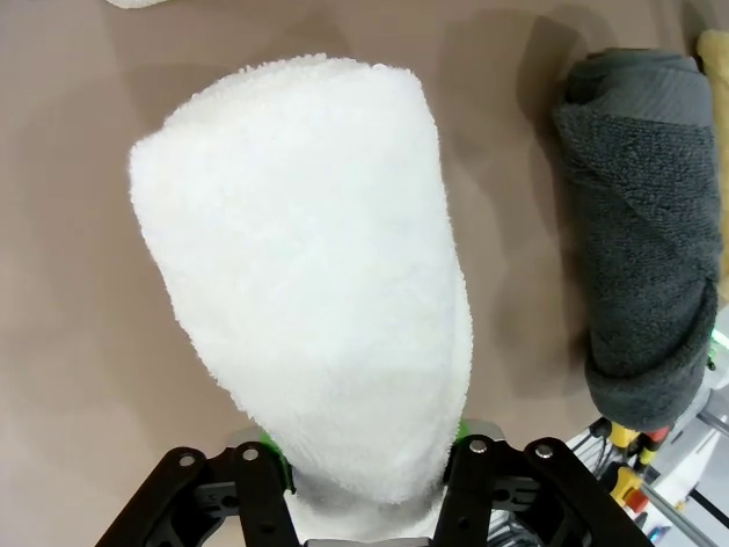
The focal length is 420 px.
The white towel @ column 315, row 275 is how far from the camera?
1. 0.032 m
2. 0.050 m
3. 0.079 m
3
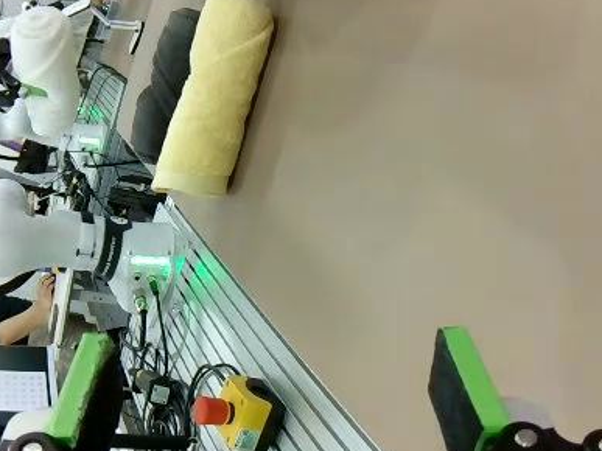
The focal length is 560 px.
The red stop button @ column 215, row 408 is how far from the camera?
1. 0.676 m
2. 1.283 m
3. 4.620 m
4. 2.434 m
1
